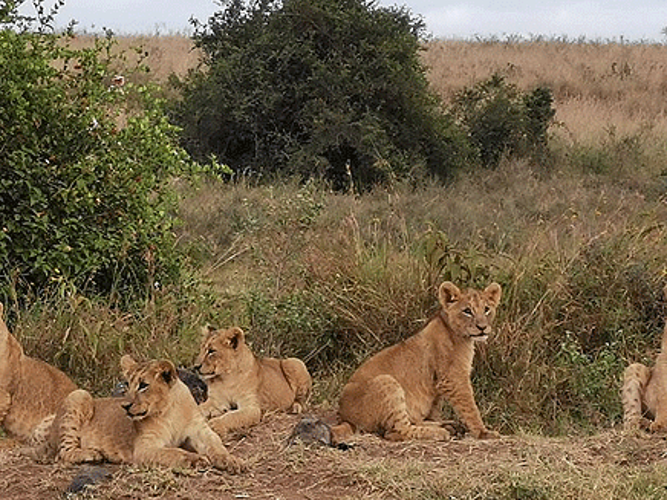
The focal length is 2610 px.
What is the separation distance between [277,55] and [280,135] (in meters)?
1.10

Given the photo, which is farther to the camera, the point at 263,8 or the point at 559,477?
the point at 263,8

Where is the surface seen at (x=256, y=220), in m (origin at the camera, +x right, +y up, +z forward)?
(-0.74, 0.28, 25.06)

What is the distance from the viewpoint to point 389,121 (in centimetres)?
3635

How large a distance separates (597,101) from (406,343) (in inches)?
1587

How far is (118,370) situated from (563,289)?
3.47 metres

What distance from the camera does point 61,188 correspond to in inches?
757

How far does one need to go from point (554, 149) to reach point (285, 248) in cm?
2096

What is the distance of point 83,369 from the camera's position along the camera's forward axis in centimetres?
1778

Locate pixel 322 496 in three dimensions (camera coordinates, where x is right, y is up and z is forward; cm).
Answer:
(-5, -113, 1203)

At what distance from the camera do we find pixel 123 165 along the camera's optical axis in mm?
19728

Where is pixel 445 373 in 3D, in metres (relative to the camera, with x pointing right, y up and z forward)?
(0.67, -0.74, 15.53)

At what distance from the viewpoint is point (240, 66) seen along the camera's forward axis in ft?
120

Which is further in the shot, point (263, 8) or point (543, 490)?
point (263, 8)

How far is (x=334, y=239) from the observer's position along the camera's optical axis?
828 inches

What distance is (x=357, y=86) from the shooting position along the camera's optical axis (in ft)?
117

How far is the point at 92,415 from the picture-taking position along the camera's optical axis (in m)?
13.6

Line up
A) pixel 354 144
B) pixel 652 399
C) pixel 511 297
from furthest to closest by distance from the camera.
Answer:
1. pixel 354 144
2. pixel 511 297
3. pixel 652 399

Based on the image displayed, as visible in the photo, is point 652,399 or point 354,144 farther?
point 354,144

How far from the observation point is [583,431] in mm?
15976

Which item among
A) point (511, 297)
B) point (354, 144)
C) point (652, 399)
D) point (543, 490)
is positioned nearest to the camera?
point (543, 490)

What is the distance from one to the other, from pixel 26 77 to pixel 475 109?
2289 cm

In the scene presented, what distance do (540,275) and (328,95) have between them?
16.8 m
